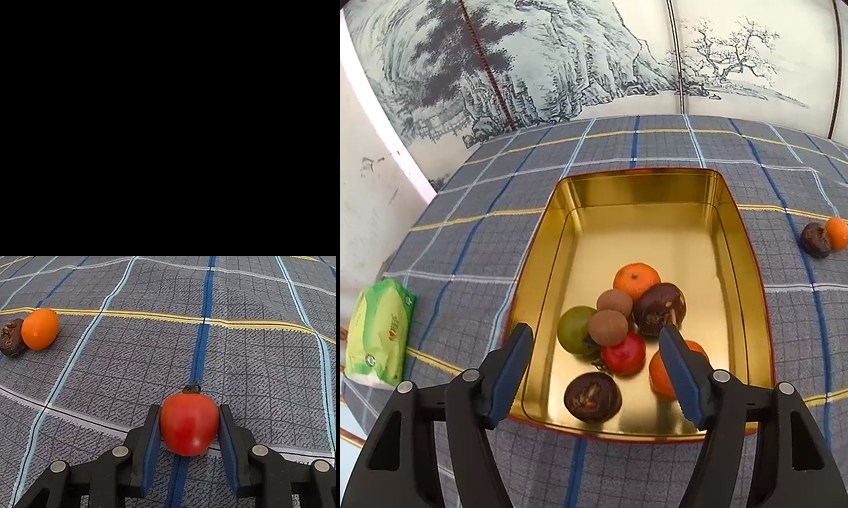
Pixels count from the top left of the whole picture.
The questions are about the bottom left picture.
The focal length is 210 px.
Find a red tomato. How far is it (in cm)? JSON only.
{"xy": [189, 423], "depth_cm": 9.7}
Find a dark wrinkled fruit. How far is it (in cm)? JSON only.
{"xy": [11, 342], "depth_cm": 14.9}
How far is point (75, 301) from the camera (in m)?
0.210
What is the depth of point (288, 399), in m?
0.133
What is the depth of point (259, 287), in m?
0.224
